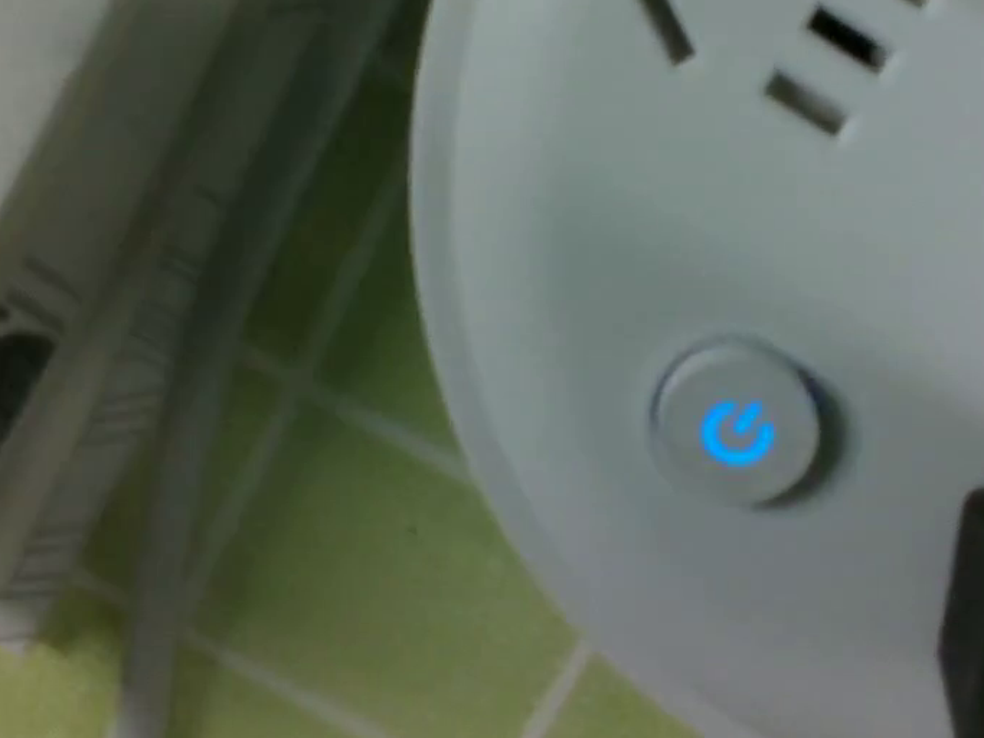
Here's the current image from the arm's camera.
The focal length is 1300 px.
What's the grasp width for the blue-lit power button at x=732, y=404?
0.6in
